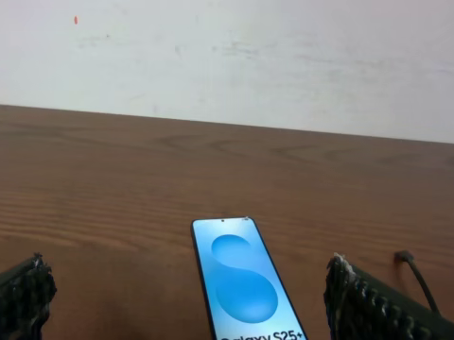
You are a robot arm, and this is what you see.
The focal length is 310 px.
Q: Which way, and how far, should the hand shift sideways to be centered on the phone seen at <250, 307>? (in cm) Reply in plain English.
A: For the fingers to line up with the phone seen at <250, 307>, the hand should shift 5.0 cm right.
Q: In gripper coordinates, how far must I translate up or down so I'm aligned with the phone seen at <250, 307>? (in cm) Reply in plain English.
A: The up/down move of the end effector in its own frame that lines it up with the phone seen at <250, 307> is 15.1 cm down.
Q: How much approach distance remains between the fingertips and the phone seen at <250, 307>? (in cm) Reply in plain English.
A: The remaining forward travel before the fingers are even with the phone seen at <250, 307> is 11.5 cm.
